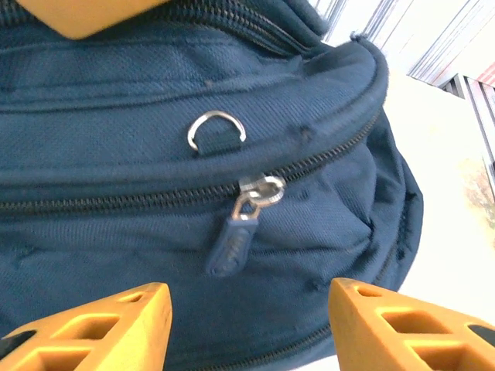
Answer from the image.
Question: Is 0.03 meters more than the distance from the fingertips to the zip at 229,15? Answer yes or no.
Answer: No

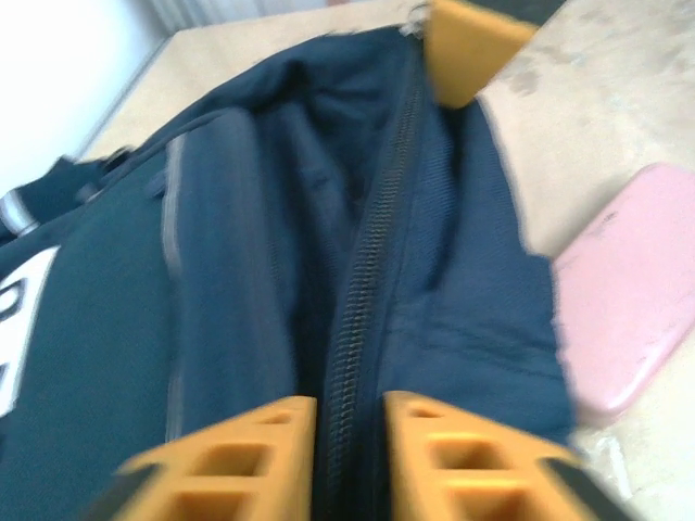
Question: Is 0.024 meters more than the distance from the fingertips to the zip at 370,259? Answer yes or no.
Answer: No

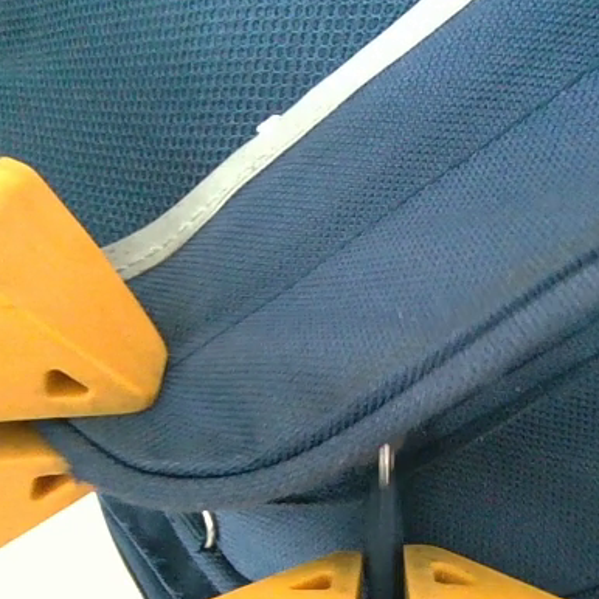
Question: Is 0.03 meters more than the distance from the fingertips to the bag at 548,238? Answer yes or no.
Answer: No

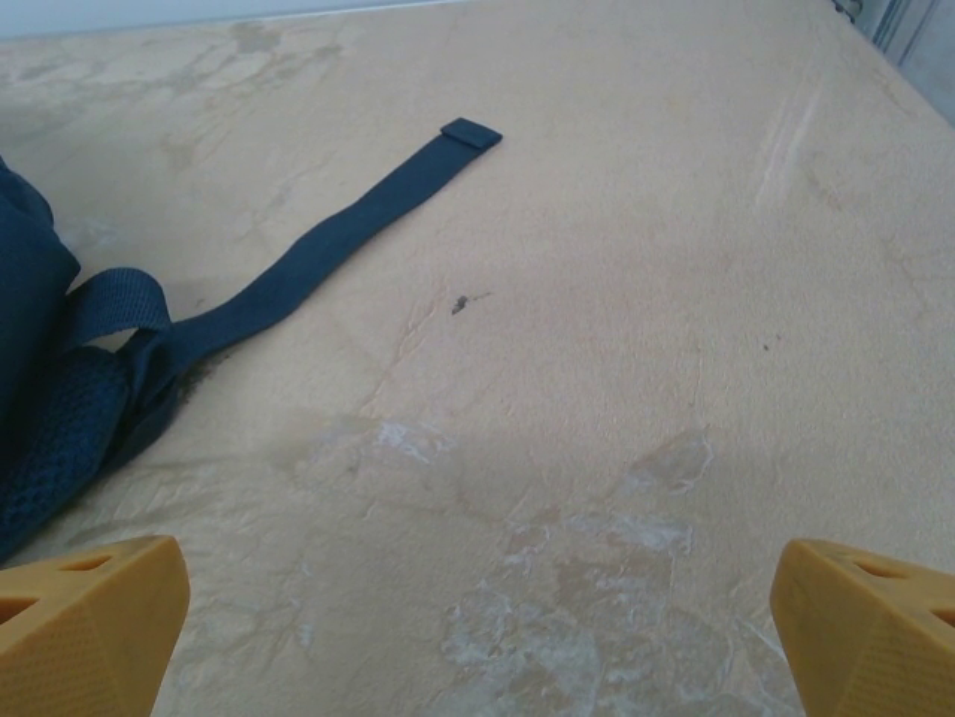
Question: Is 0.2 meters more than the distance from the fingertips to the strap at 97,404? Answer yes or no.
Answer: Yes

